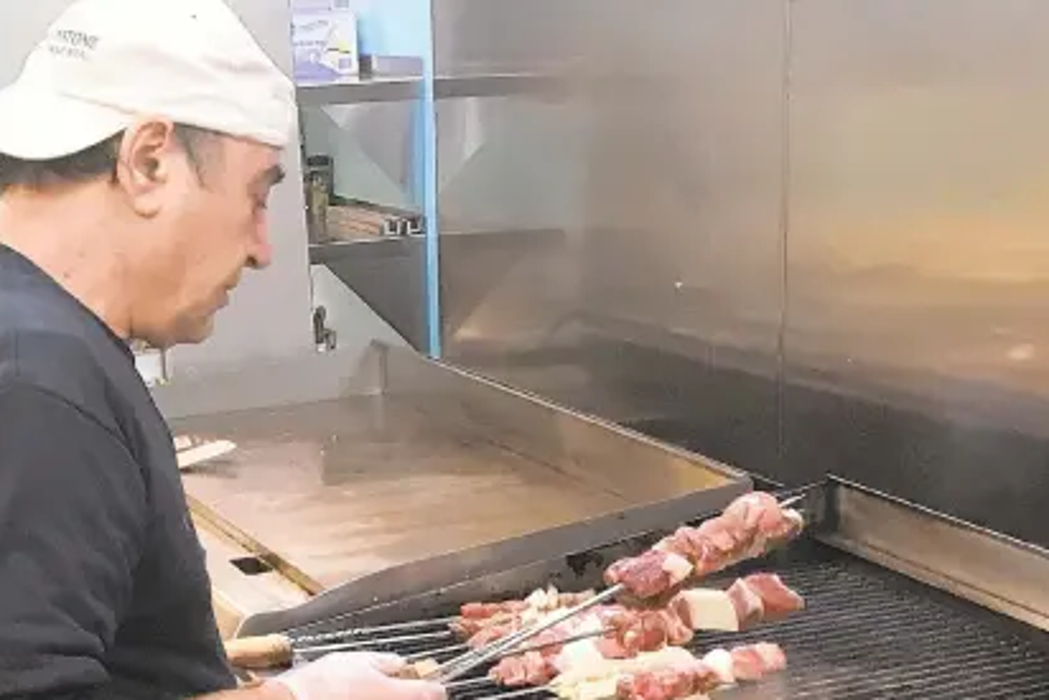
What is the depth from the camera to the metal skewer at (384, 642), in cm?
224.8
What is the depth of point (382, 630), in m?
2.264
